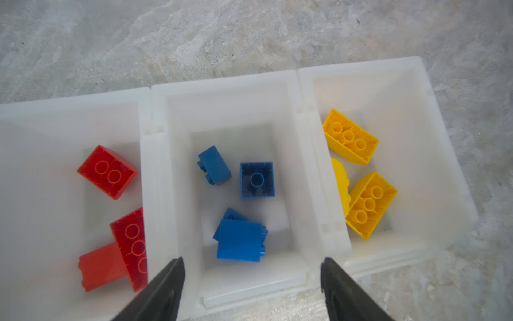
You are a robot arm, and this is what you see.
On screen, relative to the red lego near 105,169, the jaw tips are lower.
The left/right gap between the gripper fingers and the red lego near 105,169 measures 15.0 cm left.
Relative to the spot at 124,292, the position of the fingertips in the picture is higher.
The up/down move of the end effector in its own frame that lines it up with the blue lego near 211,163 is 0.8 cm up.
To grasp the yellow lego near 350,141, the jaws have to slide right.
